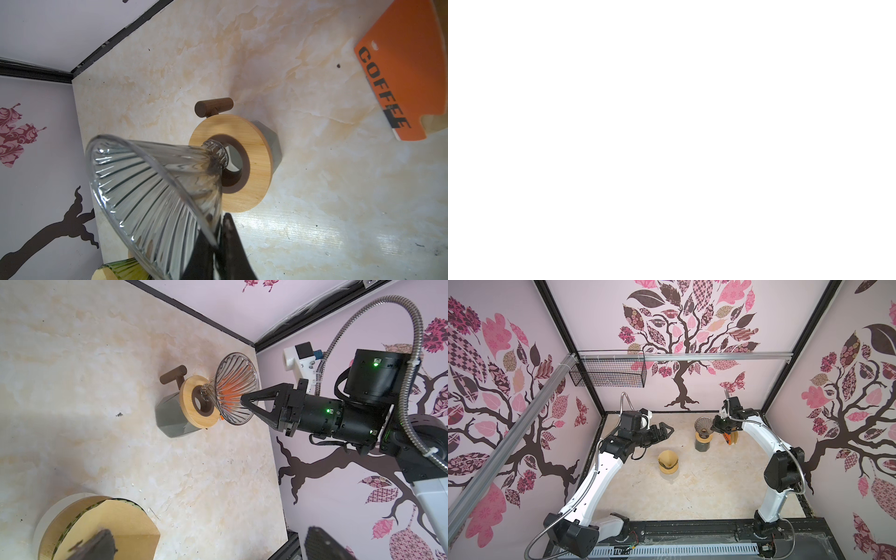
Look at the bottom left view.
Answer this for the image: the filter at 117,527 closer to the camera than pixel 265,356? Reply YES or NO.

YES

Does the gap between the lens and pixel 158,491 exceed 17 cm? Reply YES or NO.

YES

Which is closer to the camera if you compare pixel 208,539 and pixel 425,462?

pixel 425,462

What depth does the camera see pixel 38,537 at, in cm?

24 cm

